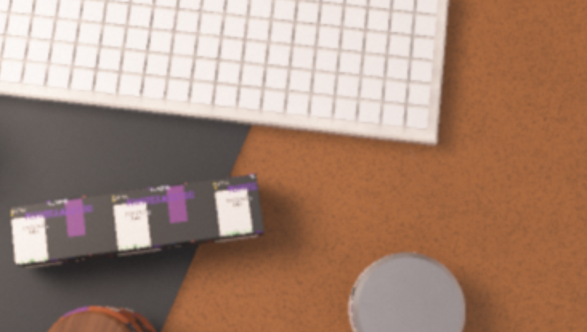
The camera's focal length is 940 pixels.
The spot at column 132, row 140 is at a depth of 29.6 inches.
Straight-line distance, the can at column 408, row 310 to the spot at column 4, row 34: 15.1 inches.
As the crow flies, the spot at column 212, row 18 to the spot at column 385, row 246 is 9.0 inches.
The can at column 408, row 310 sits 27.8 inches from the camera.
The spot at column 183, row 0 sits 29.7 inches from the camera.
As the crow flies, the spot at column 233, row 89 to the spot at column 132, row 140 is 3.6 inches.
